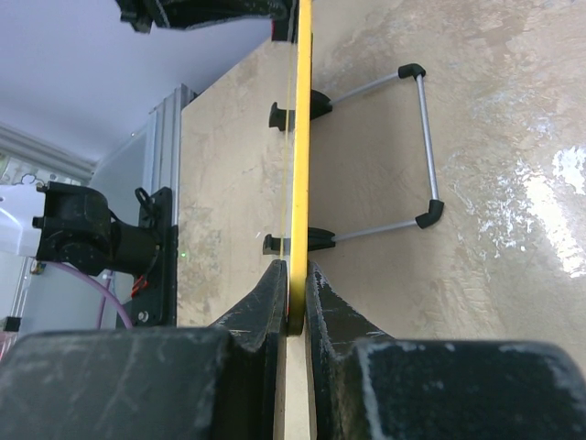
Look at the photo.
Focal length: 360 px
**Question:** How far into the scene is the surface at x=366, y=87, counting from the camera? A rough figure will do. Write numbers in words.
**Answer:** thirty-six centimetres

**Question:** Is the surface at x=536, y=333 more in the foreground than the surface at x=570, y=60? Return a boolean.
**Answer:** true

**Question:** From the surface at x=570, y=60, how far is the surface at x=208, y=224? A rough figure will do. Write numbers in words.
**Answer:** thirty-nine centimetres

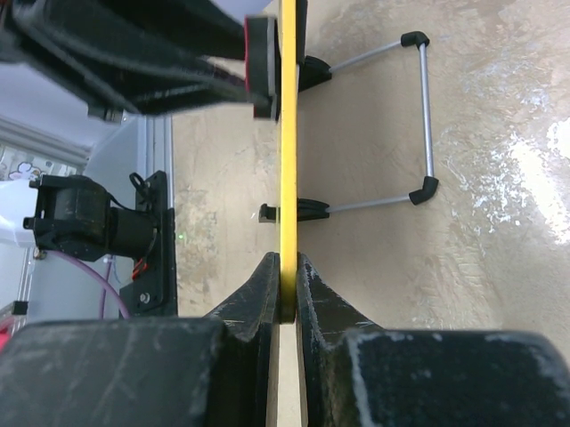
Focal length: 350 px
**Question:** How far into the scene is the surface at x=145, y=44, counting from the camera? A rough figure will do. Write numbers in words.
**Answer:** sixteen centimetres

**Question:** Is the surface at x=417, y=227 more in the foreground than the surface at x=314, y=100? Return a boolean.
**Answer:** true

**Question:** From the surface at x=145, y=44, how far is the surface at x=106, y=38? A rough figure will do. Write numbers in words.
**Answer:** two centimetres

